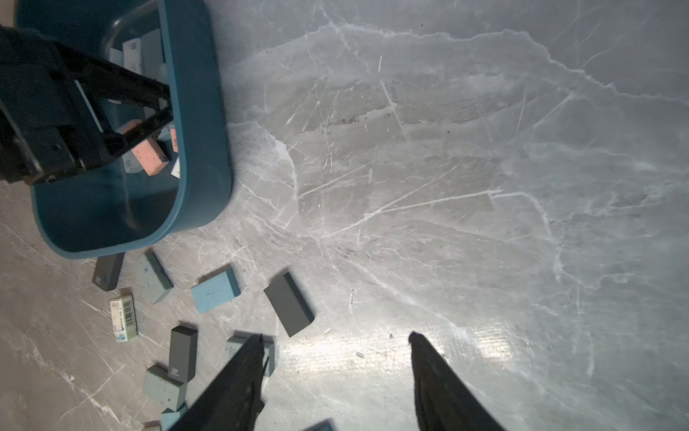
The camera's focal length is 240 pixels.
**Would you agree or disagree with calling it a mistake to say the light blue eraser at pixel <219, 289> is left of the gripper from the camera's view? Return JSON.**
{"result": "disagree"}

**If this image were projected onto a see-through screen, is the dark grey eraser at pixel <108, 264> on the right or left for viewers behind the screen? Return JSON.**
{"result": "right"}

**Facing the camera, which way do I nudge the dark grey eraser at pixel <108, 264> so it gets nearer the light blue eraser at pixel <219, 289>, my right or left? Return JSON.**
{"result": "left"}

